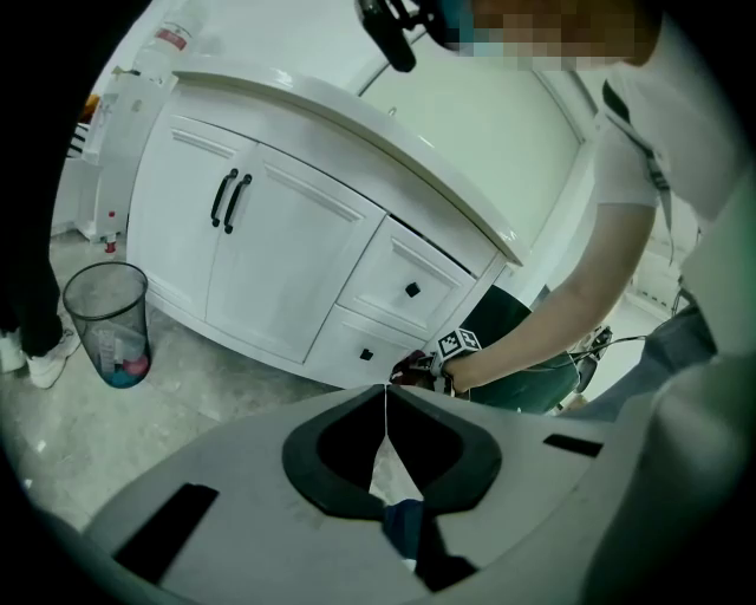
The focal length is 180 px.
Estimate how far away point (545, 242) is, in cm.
103.9
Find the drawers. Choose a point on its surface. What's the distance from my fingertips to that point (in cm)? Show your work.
Where the fingertips would meet: pixel (395, 383), depth ≈ 11.0 cm
Drawers: pixel (408, 277), depth ≈ 40.0 cm
Forward = object depth - fingertip depth = 40.0 - 11.0 = 29.0 cm
Right of the fingertips ≈ 4.9 cm
Down from the fingertips ≈ -11.0 cm
Total distance = √(forward² + right² + down²) = √(29.0² + 4.9² + (-11.0)²) = 31.4 cm
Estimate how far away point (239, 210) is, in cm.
27.2
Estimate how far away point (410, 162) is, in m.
0.272
